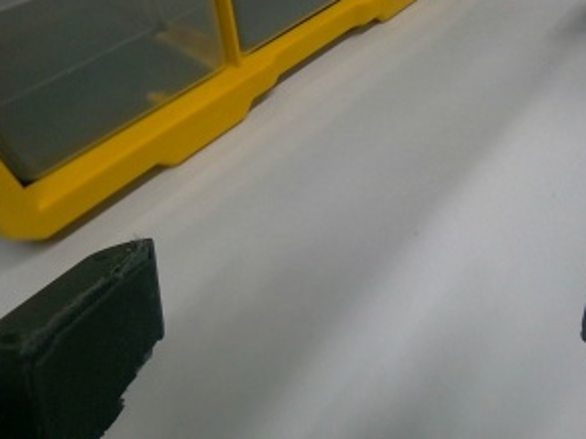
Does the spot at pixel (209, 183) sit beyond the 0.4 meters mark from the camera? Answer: no
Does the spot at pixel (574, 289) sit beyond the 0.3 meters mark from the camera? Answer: no
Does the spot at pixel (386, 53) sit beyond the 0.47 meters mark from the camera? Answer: no
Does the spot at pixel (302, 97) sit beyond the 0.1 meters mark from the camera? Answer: yes
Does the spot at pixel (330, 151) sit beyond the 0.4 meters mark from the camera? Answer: no
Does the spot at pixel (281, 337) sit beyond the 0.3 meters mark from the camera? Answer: no
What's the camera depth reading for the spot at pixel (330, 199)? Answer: about 0.208 meters
